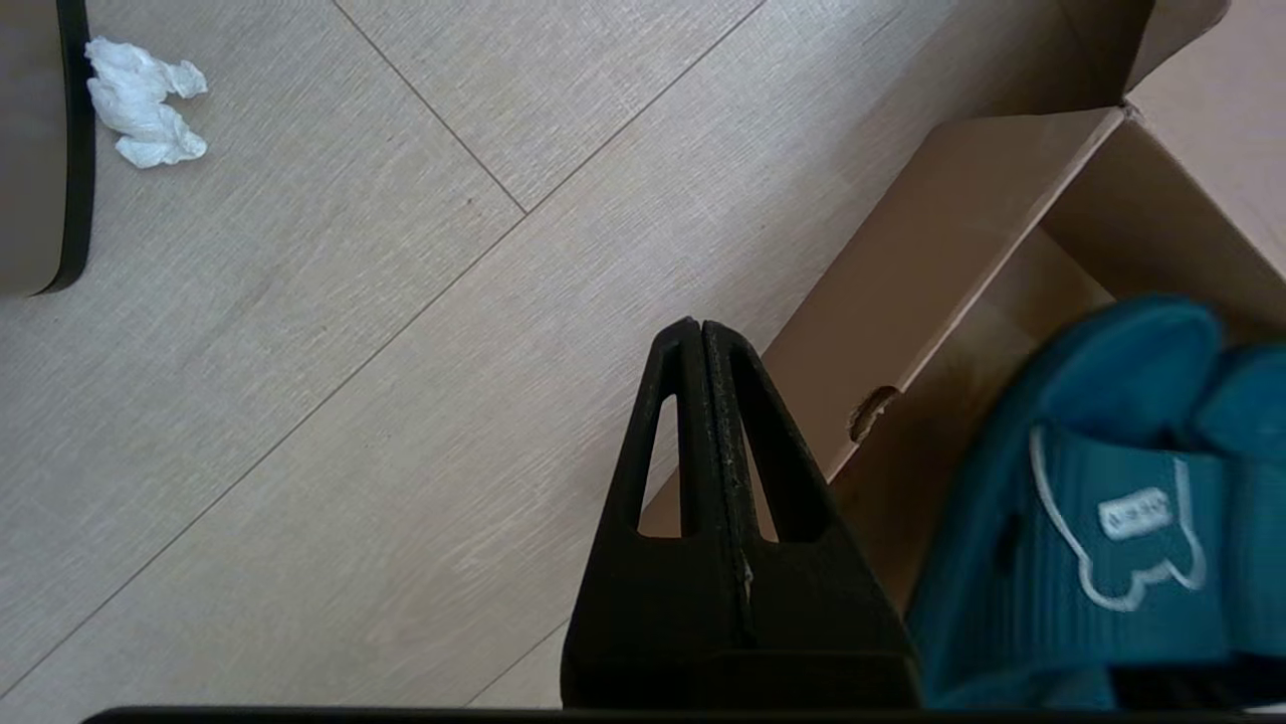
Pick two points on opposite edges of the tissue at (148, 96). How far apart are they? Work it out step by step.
True size ≈ 5.4 cm
Edges: (144, 50), (154, 165)
Apparent size = √((154 − 144)² + (165 − 50)²) = 115 px
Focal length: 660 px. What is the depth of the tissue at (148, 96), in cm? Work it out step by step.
Depth = focal length × true size ÷ apparent size = 660 × 5.4 ÷ 115 = 31.0 cm
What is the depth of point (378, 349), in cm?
38.4
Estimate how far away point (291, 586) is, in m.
0.422
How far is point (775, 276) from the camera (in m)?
0.405
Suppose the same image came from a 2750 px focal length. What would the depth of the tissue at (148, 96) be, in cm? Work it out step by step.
Depth = focal length × true size ÷ apparent size = 2750 × 5.4 ÷ 115 = 129.1 cm
